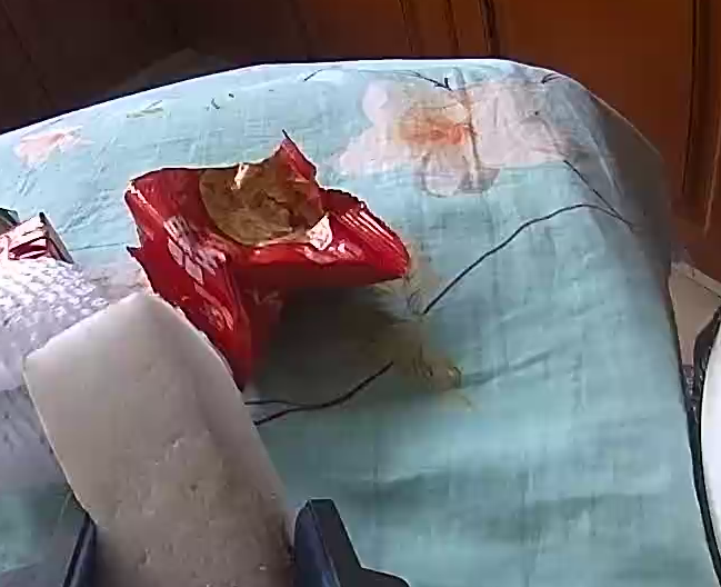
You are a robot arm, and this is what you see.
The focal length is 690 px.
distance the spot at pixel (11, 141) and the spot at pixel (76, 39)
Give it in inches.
44.9 in
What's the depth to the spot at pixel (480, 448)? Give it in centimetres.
17.7 cm
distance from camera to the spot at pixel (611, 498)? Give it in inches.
6.2 in
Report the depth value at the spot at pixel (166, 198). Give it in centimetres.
20.8 cm
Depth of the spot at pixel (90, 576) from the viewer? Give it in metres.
0.092 m
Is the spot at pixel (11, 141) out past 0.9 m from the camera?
no
